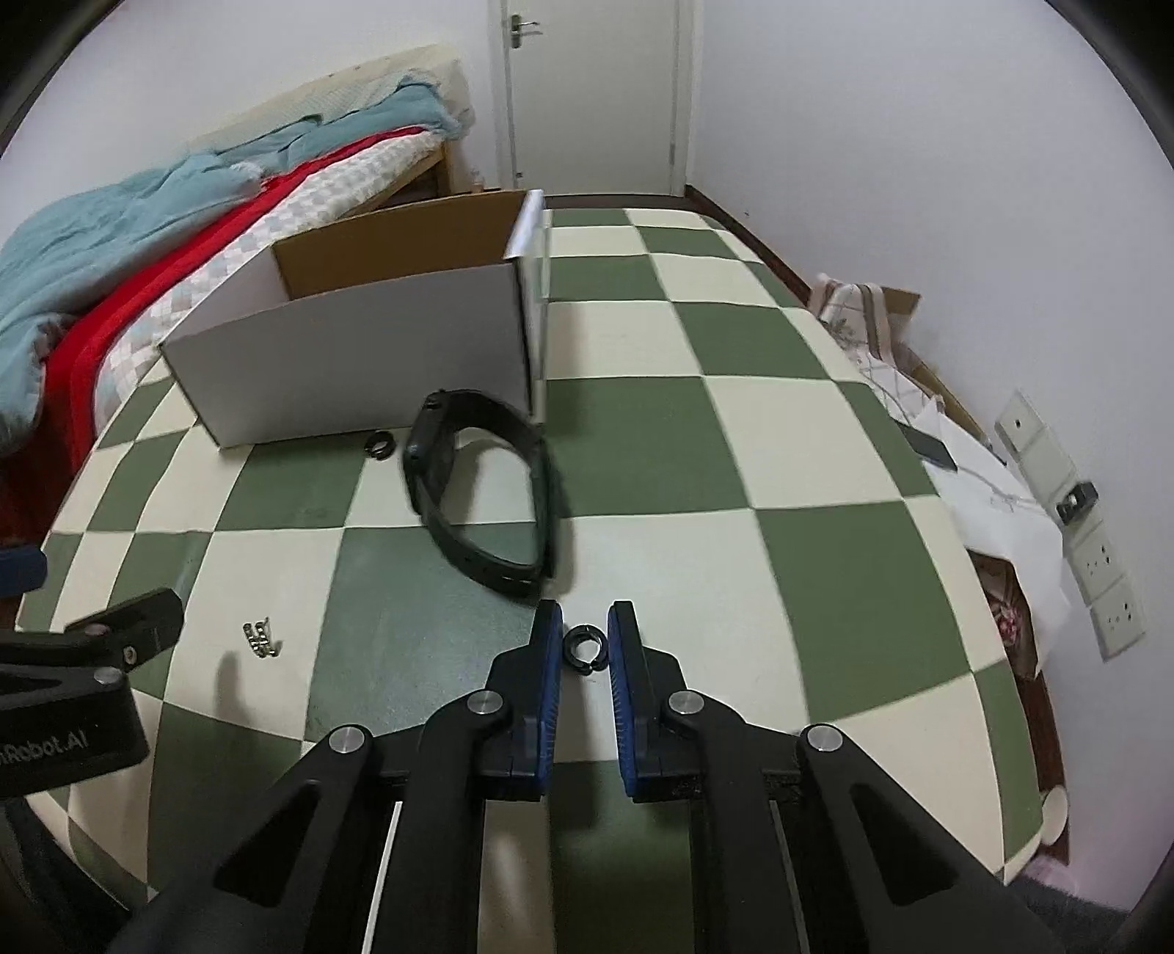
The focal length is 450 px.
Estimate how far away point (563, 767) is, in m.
0.103
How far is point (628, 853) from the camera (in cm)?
8.7
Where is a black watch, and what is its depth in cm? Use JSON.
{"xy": [446, 412], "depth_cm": 14.5}
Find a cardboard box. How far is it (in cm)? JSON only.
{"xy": [336, 332], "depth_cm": 14.1}
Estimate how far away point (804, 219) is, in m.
0.994
